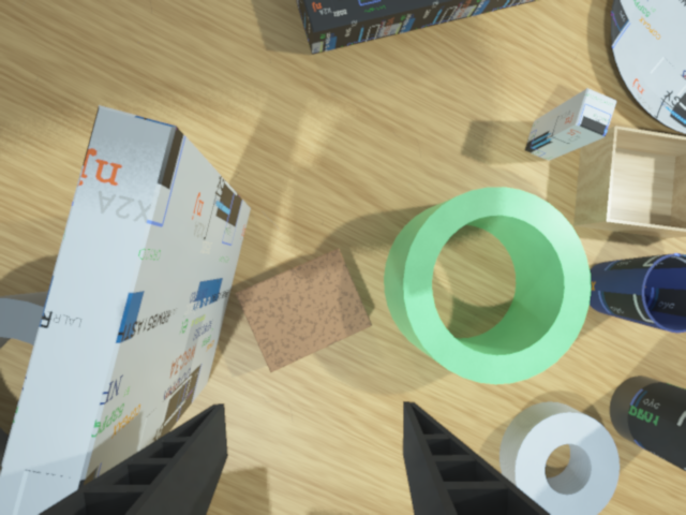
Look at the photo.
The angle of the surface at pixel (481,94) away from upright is 90°.
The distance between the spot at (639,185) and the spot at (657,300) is 8.2 cm.
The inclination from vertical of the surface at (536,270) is 0°.
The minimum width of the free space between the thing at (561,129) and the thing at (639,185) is 1.8 cm.
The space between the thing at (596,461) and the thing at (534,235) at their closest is 4.4 cm.
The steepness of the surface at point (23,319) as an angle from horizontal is 0°.
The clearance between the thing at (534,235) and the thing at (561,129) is 4.6 cm.
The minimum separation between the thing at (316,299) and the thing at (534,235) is 1.6 cm.
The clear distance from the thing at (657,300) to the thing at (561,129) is 7.5 cm.
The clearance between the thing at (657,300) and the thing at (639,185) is 1.9 cm.
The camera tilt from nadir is 6°.
